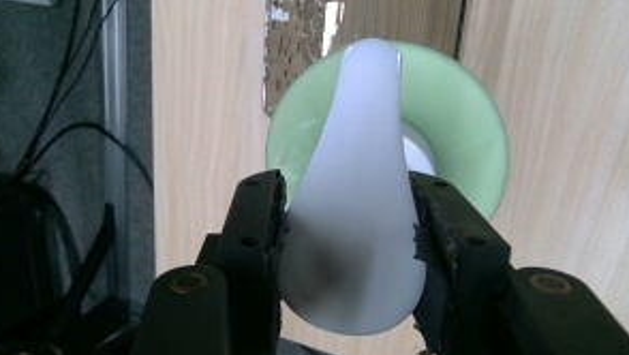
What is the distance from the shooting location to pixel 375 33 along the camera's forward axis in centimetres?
42.8

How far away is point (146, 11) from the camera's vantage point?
127.5 centimetres

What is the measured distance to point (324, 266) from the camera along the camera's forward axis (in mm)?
92

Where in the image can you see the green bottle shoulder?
(473, 131)

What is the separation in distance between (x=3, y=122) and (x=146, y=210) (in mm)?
620

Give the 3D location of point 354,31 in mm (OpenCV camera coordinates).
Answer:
(36, -136, 434)

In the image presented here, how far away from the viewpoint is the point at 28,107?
1.50m

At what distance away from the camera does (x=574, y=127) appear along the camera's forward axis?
39.6 cm

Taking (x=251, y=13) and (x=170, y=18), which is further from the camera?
(x=170, y=18)

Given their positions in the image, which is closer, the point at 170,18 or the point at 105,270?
the point at 170,18

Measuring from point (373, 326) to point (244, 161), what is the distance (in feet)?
1.44

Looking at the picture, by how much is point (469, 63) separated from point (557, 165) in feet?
0.39

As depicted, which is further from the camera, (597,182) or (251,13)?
(251,13)

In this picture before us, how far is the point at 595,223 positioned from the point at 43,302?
5.456 feet

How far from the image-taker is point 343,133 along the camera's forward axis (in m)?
0.10

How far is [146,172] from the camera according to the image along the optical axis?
4.632 ft

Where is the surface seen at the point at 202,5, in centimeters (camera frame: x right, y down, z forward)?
(-11.8, -18.0, 48.5)

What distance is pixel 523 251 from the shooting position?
0.44m
